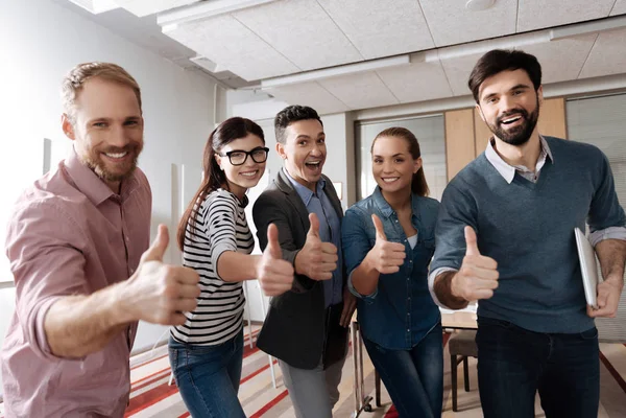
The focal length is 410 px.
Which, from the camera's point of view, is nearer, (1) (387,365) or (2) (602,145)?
(1) (387,365)

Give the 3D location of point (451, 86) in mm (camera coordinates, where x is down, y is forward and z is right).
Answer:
(-1404, 4668, 1584)

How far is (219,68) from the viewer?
4.34 metres

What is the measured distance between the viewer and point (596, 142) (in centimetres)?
468

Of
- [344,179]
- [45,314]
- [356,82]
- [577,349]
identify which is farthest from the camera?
[344,179]

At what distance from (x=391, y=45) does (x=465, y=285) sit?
3143 millimetres

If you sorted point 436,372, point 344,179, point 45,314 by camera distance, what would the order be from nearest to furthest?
1. point 45,314
2. point 436,372
3. point 344,179

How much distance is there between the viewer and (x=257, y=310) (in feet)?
19.7

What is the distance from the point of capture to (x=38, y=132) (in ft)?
12.4

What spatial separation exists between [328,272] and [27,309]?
760mm

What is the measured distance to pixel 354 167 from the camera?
579 cm

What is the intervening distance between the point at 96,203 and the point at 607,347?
5.24m

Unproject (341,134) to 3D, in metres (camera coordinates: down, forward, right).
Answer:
(-1.03, 5.60, 0.39)

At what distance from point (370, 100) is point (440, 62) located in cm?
128

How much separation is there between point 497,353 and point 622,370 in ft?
11.1

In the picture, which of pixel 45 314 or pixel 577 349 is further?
pixel 577 349

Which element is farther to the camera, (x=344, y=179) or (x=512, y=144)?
(x=344, y=179)

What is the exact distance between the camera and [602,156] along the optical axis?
4.71 feet

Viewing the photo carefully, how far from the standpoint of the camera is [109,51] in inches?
179

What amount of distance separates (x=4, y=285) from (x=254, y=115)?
12.3ft

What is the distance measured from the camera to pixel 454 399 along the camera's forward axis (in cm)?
295

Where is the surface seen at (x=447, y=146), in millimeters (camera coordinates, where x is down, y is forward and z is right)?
(-803, 5273, 1735)

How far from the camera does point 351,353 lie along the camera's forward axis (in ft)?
14.4
